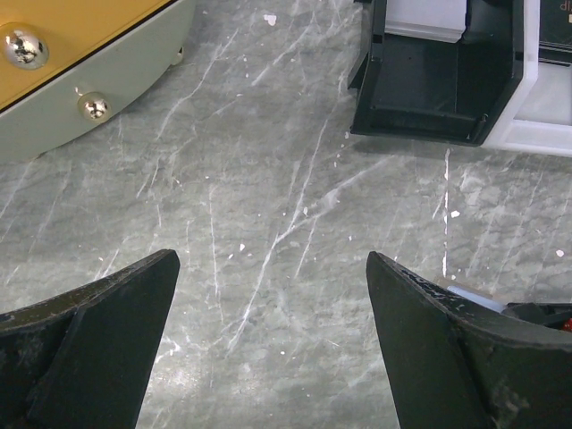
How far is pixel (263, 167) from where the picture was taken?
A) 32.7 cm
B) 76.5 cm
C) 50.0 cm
A
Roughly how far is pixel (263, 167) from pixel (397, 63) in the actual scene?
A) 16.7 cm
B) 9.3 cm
A
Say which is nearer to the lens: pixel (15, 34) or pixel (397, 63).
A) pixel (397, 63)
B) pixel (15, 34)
B
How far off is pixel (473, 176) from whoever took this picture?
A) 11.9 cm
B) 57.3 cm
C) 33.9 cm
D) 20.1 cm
C
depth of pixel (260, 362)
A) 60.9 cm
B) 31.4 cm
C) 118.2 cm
B
